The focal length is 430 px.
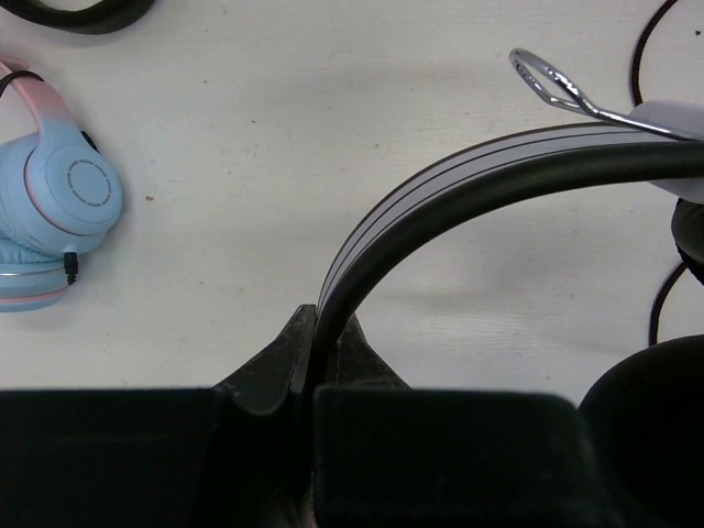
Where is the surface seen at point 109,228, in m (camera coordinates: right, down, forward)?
(-0.177, -0.030, 0.323)

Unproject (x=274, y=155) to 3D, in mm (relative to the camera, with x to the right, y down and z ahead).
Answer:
(-53, -85, 328)

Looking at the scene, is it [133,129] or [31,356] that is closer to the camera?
[133,129]

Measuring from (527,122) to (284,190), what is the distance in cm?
18.2

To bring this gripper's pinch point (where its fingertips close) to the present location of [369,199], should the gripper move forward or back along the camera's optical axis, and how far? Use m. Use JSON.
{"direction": "forward", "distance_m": 0.175}

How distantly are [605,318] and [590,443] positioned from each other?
0.335 metres

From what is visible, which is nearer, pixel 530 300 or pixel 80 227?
pixel 80 227

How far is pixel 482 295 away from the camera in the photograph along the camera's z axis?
0.326 metres

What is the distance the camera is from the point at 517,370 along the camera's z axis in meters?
0.332

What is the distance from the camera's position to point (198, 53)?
1.056ft

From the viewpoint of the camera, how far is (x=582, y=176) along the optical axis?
3.17 inches

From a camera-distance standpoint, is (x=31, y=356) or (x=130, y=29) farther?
(x=31, y=356)

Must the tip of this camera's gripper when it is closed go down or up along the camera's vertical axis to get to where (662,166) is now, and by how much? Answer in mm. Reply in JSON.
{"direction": "up", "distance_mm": 35}

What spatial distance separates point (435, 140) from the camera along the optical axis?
0.311 m

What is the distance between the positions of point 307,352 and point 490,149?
0.204ft

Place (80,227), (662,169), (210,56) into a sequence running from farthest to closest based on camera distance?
(210,56), (80,227), (662,169)

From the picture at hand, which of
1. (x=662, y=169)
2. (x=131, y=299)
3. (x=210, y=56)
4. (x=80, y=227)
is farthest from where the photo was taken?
(x=131, y=299)

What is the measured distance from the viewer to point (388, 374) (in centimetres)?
8.8

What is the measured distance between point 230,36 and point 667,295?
371mm

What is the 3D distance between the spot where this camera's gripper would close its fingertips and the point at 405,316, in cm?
19.5

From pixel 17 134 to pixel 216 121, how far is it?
5.32 inches

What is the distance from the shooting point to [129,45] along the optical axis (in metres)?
0.327

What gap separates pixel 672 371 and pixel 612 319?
182mm

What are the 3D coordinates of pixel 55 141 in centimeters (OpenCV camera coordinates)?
(-19.3, -8.5, 28.6)

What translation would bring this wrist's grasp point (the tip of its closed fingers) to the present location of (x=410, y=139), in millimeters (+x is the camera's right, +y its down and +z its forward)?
(54, -110, 164)

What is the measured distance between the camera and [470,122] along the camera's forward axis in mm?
306

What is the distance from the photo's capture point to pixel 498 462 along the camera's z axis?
0.103 ft
